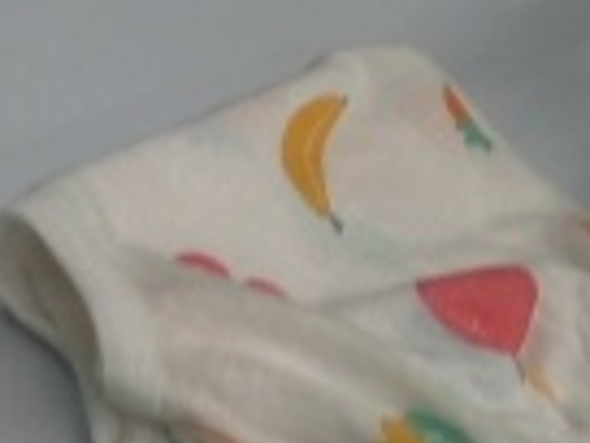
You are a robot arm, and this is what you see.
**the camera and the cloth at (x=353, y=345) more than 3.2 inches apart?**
yes

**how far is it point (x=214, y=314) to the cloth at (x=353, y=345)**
Somewhere around 1.1 inches.

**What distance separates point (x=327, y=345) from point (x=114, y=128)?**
It comes to 4.1 inches.

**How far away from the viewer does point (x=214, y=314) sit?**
I'd say 7.2 inches.

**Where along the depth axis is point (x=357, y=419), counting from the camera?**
7.1 inches or so.

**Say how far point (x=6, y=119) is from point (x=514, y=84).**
Best guess: 6.9 inches.

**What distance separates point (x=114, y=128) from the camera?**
Point (x=114, y=128) sits about 10.1 inches away.

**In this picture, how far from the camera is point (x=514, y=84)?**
Roughly 13.1 inches.

